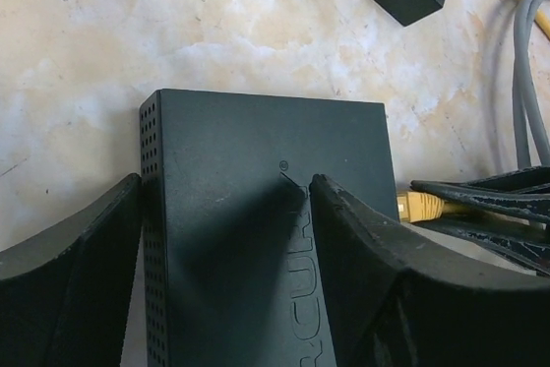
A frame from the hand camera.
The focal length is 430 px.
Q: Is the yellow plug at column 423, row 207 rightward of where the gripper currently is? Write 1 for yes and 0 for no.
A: 1
